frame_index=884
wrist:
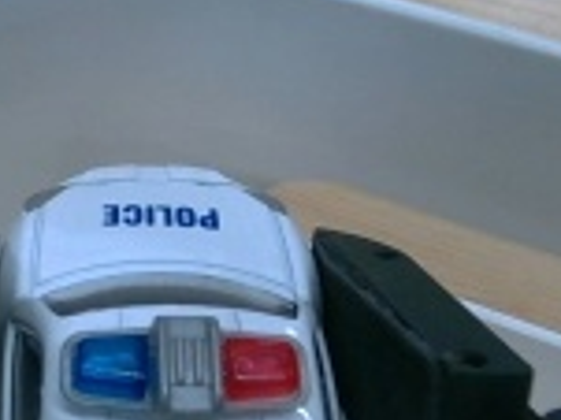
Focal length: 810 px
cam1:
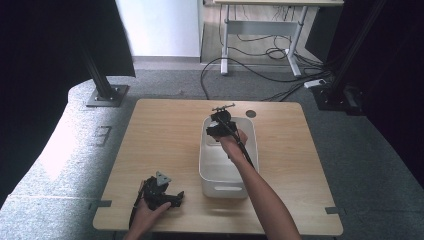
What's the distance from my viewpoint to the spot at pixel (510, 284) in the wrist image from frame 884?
The depth is 255 millimeters.
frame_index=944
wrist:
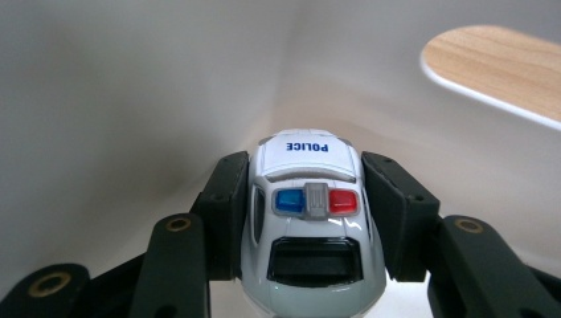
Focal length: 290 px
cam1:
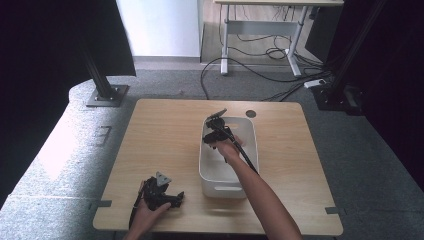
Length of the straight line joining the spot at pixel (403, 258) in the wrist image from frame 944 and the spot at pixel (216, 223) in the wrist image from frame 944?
Looks like 49 millimeters.
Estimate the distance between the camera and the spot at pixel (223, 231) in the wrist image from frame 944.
Estimated at 70 millimeters.
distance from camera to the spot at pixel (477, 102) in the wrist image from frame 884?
109 millimeters or so.
